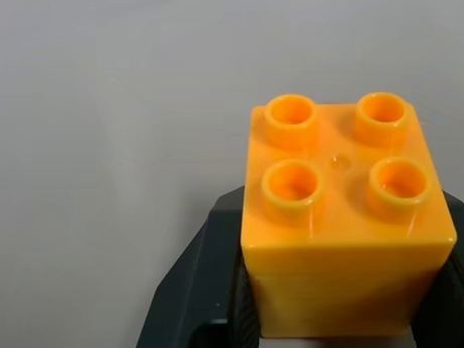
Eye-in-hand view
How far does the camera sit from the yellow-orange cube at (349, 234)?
About 6.2 centimeters
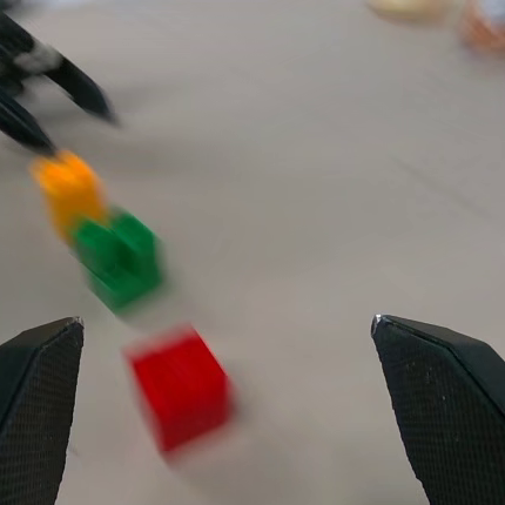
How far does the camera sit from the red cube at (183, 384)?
About 16.4 centimeters
